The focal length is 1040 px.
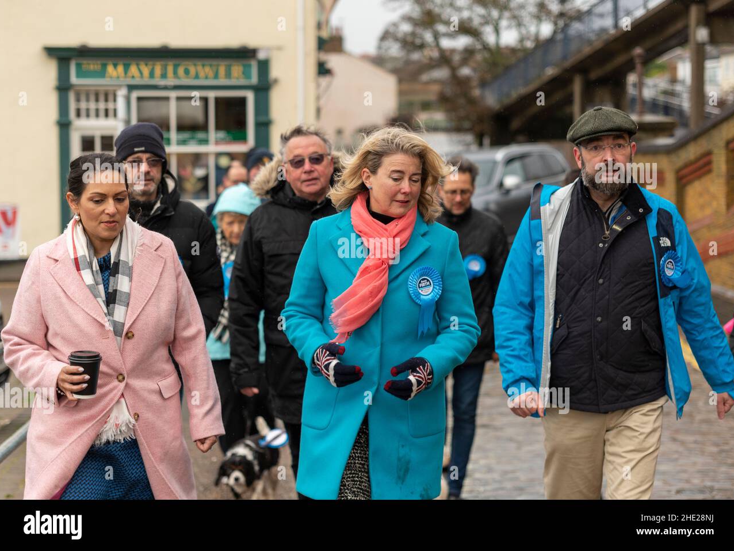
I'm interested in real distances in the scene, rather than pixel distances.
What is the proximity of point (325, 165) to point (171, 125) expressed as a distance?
13.9 m

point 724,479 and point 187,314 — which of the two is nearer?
point 187,314

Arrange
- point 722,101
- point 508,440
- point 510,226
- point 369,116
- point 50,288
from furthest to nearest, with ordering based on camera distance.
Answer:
point 369,116 > point 722,101 > point 510,226 > point 508,440 > point 50,288

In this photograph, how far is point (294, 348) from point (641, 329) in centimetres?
144

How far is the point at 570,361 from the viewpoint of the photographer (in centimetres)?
434

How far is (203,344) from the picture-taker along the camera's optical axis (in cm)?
409

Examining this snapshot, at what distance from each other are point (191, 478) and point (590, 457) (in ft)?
5.50

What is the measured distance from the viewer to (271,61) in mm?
18284

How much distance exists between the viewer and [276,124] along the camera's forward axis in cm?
1844

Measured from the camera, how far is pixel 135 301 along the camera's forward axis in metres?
3.86

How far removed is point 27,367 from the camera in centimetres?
366

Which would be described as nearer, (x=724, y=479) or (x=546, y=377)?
(x=546, y=377)

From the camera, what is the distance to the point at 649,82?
33329mm

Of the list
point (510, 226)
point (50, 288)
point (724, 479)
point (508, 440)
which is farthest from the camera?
point (510, 226)

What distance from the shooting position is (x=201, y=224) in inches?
203

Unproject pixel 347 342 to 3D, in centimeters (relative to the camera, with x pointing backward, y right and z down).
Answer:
(-397, -8, 25)

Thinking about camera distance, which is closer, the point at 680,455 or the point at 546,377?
the point at 546,377

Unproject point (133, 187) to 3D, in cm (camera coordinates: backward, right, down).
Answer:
(-503, -113, -42)

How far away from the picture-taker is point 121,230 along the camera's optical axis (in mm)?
3906

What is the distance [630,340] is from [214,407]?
5.63 feet

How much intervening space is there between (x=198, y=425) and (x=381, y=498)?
0.76m

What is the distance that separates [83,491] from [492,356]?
3.39m

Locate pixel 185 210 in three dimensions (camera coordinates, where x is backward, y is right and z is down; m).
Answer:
(-5.17, -0.90, -0.32)
